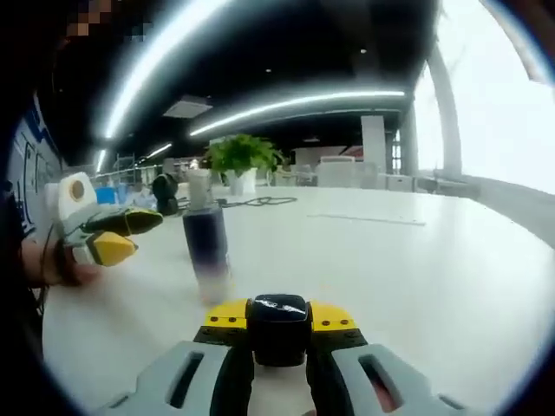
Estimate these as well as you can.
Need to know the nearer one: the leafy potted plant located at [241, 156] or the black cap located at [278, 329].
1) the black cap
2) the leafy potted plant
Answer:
1
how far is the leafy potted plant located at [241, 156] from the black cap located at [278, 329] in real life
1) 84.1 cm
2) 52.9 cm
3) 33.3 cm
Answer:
1
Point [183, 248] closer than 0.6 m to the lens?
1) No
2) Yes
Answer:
2
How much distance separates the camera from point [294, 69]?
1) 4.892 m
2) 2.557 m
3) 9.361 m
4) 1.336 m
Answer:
2
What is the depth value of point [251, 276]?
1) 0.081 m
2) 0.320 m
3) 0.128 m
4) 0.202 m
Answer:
4
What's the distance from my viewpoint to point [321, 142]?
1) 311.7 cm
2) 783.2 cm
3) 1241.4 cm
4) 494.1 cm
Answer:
4
